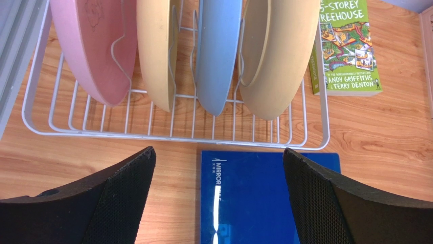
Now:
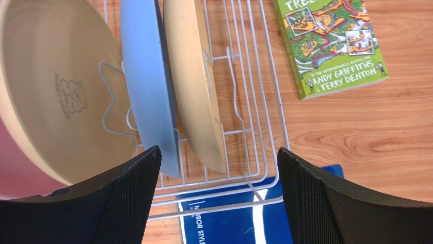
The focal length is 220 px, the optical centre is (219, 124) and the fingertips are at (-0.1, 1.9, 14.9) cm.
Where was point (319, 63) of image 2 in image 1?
[334, 67]
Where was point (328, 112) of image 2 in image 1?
[333, 110]
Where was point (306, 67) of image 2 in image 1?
[324, 68]
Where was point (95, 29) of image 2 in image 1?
out of view
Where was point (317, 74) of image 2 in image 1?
[331, 75]
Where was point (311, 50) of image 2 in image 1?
[329, 56]
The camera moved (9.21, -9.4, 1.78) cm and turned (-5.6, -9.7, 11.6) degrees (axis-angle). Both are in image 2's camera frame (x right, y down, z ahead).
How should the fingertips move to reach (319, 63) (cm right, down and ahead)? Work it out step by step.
Same point in image 1: (334, 67)
Lens distortion: small
Without the rotation = (334, 67) rotated by (5.6, 9.7, -11.6) degrees = (373, 6)
Parallax in y = 6 - 63 = -57 px
Pixels from centre = 6 - 124 = -118 px
Depth = (focal length * move down - pixels from centre * move ahead) / parallax = (220 * (-9.4) - (-118) * 1.78) / (-57) = (-2068 - (-210.04)) / (-57) = -1857.96 / (-57) = 32.6 cm
Right of the camera ≈ 15.0 cm
Down from the camera ≈ -9.0 cm
From the fingertips = (right, down, depth) - fingertips = (15.0, -9.0, 32.6) - (-0.1, 1.9, 14.9) = (15.1, -10.9, 17.7) cm
Between the fingers? no
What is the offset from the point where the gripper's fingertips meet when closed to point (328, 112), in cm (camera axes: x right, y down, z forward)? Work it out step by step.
Same point in image 1: (333, 110)
Lens distortion: small
Without the rotation = (333, 110) rotated by (5.6, 9.7, -11.6) degrees = (379, 56)
Parallax in y = 56 - 112 = -56 px
Pixels from centre = 56 - 124 = -68 px
Depth = (focal length * move down - pixels from centre * move ahead) / parallax = (220 * (-9.4) - (-68) * 1.78) / (-56) = (-2068 - (-121.04)) / (-56) = -1946.96 / (-56) = 34.8 cm
Right of the camera ≈ 17.4 cm
Down from the camera ≈ -1.8 cm
From the fingertips = (right, down, depth) - fingertips = (17.4, -1.8, 34.8) - (-0.1, 1.9, 14.9) = (17.5, -3.7, 19.9) cm
Between the fingers? no
